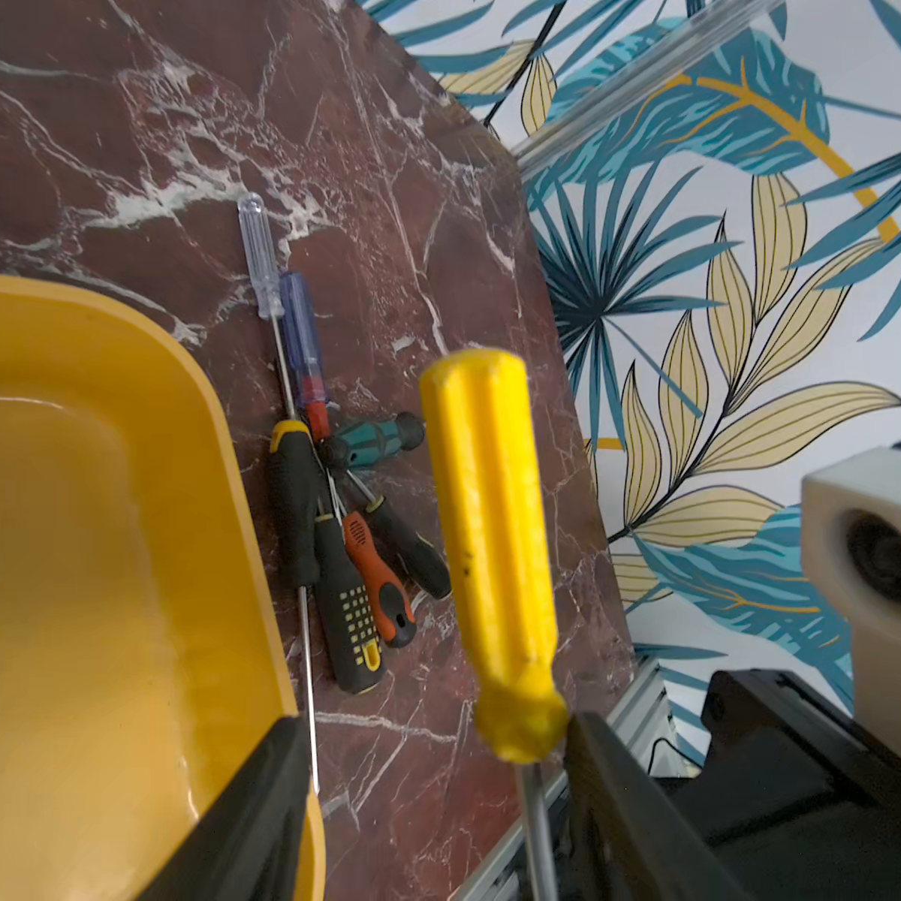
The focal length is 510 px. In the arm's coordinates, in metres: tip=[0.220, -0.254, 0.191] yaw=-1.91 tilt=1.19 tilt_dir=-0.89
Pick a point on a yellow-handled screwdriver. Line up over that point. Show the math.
Yellow-handled screwdriver: at (474, 383)
Spot straight below the gripper: (436, 734)
Offset right in the image ≈ -0.029 m, ignoring height (the point only appears right of the landing spot because of the viewpoint)
Offset up in the image ≈ 0.047 m
Image right, in the arm's axes = (cos(yaw), sin(yaw)) = (cos(-1.91), sin(-1.91)) = (-0.333, -0.943)
Image up, in the arm's axes = (-sin(yaw), cos(yaw)) = (0.943, -0.333)
Move = offset right * image right + offset up * image up = -0.029 * (-0.333, -0.943) + 0.047 * (0.943, -0.333) = (0.054, 0.012) m
New position = tip + move = (0.220, -0.254) + (0.054, 0.012) = (0.274, -0.242) m
Length of the move = sqrt(0.054^2 + 0.012^2) = 0.055 m
Already lined up (within 0.02 m)? 0.055 >= 0.02, so no
